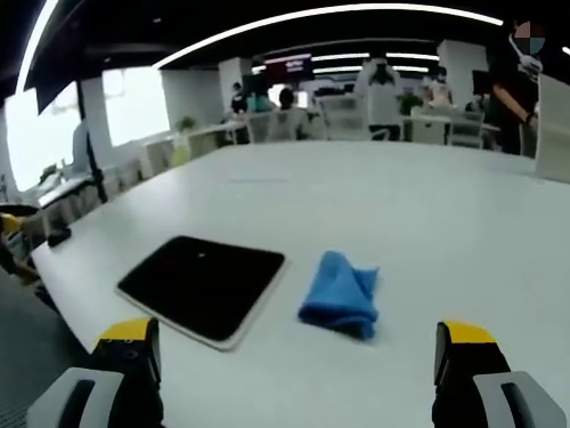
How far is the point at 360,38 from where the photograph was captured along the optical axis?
4.078 metres

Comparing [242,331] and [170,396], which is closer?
[170,396]

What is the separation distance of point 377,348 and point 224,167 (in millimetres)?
844

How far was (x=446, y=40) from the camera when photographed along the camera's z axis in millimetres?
3254

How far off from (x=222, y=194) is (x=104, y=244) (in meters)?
0.329

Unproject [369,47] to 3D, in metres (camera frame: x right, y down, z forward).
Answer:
(2.060, -4.089, 4.610)

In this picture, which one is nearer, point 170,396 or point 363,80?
point 170,396

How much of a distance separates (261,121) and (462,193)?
2087 millimetres

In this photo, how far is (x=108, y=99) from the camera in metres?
3.435

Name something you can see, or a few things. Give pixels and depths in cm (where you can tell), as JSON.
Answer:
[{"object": "white table", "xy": [456, 234], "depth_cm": 31.8}, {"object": "dark rectangular mirror", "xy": [203, 288]}, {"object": "blue cleaning cloth", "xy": [341, 295], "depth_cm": 21.8}]

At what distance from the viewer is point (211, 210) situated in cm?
52.3

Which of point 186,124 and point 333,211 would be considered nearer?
point 333,211

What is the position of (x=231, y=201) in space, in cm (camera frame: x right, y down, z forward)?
(-12.4, -3.0, 55.8)

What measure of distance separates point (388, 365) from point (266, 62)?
10.915ft

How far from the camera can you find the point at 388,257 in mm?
302

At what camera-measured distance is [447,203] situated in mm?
414

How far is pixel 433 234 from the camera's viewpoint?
0.329 metres

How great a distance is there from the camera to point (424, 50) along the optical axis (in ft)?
13.694
